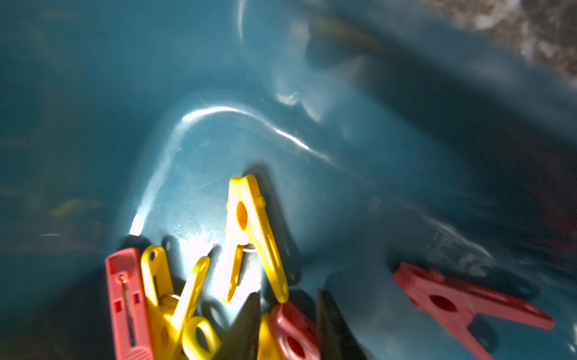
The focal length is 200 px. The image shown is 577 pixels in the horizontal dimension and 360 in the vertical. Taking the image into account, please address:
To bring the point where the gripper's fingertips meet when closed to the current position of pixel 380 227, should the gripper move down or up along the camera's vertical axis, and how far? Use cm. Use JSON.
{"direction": "up", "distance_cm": 3.3}

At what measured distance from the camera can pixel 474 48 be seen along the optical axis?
8.2 centimetres

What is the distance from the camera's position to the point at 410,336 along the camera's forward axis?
9.5 cm

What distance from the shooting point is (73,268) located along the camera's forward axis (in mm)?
88

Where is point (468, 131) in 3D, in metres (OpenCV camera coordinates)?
(0.077, -0.021, 0.085)

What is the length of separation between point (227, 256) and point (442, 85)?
11.9cm

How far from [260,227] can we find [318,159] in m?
0.038

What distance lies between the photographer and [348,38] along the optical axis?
0.289 ft

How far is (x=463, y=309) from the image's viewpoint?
0.080 meters

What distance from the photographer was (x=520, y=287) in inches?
3.36

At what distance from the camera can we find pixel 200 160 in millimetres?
100

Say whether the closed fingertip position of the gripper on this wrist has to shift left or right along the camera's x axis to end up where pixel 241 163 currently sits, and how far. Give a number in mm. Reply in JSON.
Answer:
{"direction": "left", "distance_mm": 22}

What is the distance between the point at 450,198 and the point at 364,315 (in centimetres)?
6.3

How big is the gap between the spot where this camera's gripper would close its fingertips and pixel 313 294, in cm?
1.4

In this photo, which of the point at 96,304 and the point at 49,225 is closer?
the point at 49,225

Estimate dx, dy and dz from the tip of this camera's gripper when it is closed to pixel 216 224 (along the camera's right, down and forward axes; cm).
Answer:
(-3.6, -3.2, 0.7)

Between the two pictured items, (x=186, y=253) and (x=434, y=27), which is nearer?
(x=434, y=27)

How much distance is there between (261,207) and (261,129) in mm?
34

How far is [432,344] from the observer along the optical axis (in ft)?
0.307

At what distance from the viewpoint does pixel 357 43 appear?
0.289ft

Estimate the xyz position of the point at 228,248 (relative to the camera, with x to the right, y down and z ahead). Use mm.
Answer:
(-27, 28, 97)

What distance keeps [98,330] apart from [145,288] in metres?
0.028

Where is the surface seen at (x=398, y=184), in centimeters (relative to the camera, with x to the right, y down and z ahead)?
(4.9, 0.0, 8.8)

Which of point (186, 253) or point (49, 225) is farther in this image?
point (186, 253)

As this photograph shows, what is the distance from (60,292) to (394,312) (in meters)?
0.146
